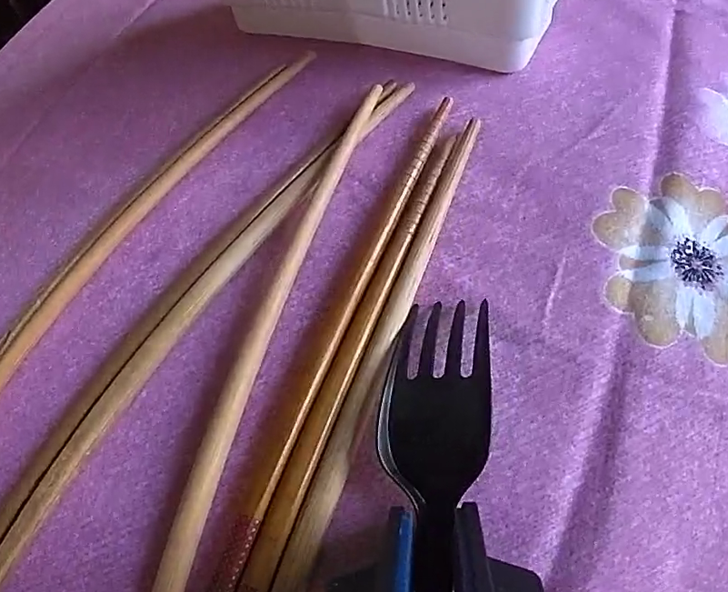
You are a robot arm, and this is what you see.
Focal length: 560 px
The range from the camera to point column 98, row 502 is 5.4 in.
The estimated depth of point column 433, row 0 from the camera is 6.9 in.
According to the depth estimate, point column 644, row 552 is 4.3 in from the camera.
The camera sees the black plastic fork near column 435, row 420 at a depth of 5.0 in.
